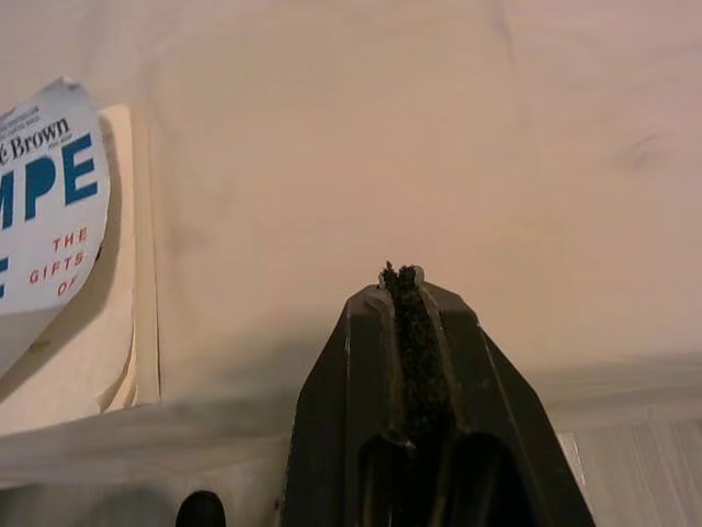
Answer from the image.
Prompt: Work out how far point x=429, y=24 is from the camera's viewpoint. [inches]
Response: 11.3 inches

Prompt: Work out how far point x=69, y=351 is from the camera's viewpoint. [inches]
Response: 9.1 inches

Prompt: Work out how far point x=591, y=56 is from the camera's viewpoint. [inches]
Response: 10.3 inches

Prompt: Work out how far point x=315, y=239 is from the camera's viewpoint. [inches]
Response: 9.9 inches

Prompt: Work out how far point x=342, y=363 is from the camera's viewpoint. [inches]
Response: 2.8 inches

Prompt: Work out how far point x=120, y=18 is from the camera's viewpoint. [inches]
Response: 13.3 inches

